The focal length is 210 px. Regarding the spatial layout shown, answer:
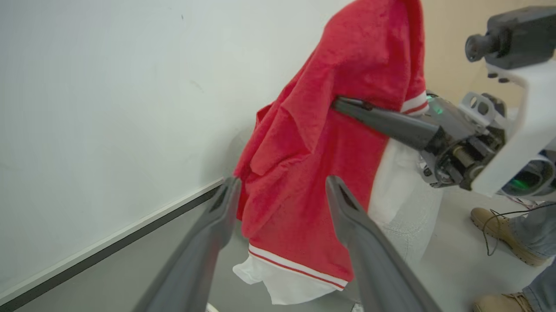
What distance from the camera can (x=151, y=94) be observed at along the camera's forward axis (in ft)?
1.65

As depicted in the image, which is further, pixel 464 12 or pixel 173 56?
pixel 464 12

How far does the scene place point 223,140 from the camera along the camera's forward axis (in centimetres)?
74.5

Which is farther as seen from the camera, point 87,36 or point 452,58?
point 452,58

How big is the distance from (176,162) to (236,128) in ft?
0.77

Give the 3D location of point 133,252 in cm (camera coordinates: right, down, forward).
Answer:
(-45.4, 27.6, 65.1)

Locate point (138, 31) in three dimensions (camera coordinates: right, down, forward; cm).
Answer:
(-29.2, -28.1, 42.8)

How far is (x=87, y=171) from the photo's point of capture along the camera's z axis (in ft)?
1.53

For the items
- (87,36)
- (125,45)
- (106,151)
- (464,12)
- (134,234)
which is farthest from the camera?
(464,12)

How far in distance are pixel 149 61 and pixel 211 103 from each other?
0.20m

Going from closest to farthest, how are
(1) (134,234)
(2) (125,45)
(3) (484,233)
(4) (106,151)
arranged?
(2) (125,45) → (4) (106,151) → (1) (134,234) → (3) (484,233)

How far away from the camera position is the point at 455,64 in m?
1.11

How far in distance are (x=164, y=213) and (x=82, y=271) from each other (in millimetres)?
263

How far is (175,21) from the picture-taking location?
473mm

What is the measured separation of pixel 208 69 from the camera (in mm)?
583

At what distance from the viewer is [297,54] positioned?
82.6 cm

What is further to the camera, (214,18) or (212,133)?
(212,133)

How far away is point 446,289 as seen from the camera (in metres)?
0.61

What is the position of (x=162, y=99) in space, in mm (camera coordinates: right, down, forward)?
(-291, -168, 527)

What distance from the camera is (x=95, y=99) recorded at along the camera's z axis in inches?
16.69

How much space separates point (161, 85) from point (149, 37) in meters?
0.10

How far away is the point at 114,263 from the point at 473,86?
1767 millimetres

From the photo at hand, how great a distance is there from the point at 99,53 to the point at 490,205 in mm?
1451
